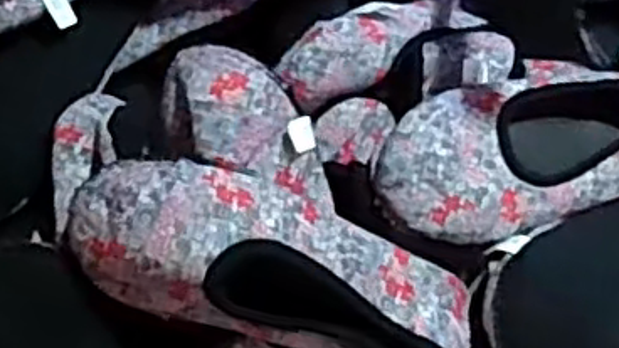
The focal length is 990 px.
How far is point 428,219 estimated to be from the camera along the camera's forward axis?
650mm

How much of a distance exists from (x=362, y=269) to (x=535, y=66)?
25.8cm

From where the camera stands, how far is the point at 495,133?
2.136 feet

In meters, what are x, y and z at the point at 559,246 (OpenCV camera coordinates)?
(0.166, 0.049, 0.652)

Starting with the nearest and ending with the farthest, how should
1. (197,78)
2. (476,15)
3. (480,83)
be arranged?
(197,78) < (480,83) < (476,15)

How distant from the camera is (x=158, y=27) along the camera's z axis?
0.781 m

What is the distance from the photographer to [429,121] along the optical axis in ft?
2.141

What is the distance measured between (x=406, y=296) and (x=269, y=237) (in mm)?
98

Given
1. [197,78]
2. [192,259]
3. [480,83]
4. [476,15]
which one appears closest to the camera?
[192,259]

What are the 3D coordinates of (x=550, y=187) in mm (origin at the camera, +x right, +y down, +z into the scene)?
(163, 10, 661)

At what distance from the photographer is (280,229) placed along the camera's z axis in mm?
592

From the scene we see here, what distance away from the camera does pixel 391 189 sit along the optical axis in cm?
64.9

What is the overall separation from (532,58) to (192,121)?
302 millimetres

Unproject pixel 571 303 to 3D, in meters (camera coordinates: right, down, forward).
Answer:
(0.167, 0.083, 0.628)

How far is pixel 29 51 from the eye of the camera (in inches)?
28.83

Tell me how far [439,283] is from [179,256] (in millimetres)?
175

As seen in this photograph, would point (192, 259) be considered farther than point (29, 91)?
No

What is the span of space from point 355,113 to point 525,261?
15.8 cm

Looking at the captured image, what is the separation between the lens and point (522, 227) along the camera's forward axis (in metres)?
0.667

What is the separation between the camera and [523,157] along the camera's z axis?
650 millimetres

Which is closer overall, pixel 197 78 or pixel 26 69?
pixel 197 78

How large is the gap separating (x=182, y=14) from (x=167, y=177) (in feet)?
0.824

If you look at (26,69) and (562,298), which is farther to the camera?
(26,69)
